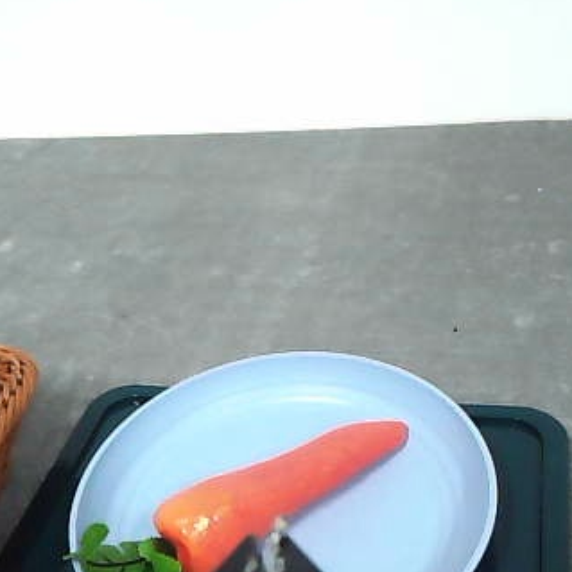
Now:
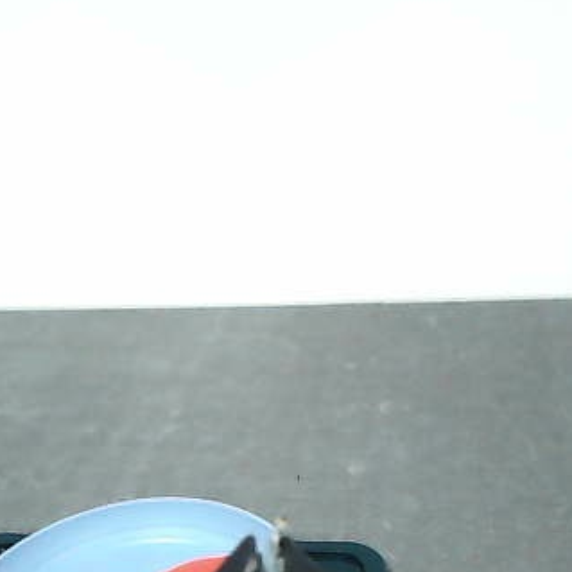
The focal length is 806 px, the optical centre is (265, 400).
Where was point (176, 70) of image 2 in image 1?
out of view
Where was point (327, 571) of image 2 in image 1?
[496, 439]
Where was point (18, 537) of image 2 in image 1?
[151, 390]
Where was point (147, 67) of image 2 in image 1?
out of view
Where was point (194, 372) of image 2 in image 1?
[329, 206]
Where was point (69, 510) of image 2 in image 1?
[201, 361]
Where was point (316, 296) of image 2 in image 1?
[467, 115]
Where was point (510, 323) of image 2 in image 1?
out of view
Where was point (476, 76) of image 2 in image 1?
out of view
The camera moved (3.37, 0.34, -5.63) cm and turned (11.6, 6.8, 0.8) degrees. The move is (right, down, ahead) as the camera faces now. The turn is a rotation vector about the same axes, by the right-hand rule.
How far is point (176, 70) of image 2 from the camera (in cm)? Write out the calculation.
Match in image 1: out of view, so can't triangulate
Depth by eye ≈ 70.4 cm
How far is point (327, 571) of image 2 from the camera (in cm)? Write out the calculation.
Match in image 1: (496, 439)
Lens distortion: small
Without the rotation = (496, 439) rotated by (-11.6, -6.8, -0.8) degrees = (402, 601)
Shift in x = 402 − 327 = 75 px
Pixels from centre = 402 − 265 = 137 px
Depth = (focal length × move right − pixels from centre × move ahead) ÷ shift = (806 × 3.37 − 137 × (-5.63)) ÷ 75 = (2716.22 − (-771.31)) ÷ 75 = 3487.53 ÷ 75 = 46.5 cm
